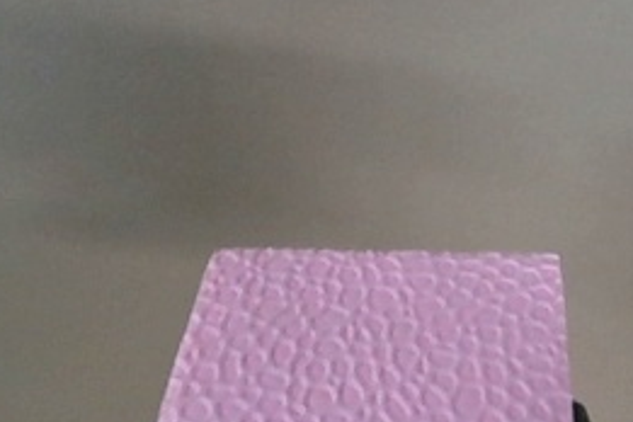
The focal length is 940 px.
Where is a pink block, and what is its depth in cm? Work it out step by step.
Position in the image: (369, 403)
Opposite edges: (163, 410), (570, 415)
Size in pixels = sqrt((570 - 163)^2 + (415 - 410)^2) = 407 px
True size ≈ 5.5 cm
Distance from the camera = focal length * true size / size in pixels = 940 * 5.5 / 407 = 12.7 cm
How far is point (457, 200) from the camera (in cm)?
33.4
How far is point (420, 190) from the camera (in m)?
0.334
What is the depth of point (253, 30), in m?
0.319
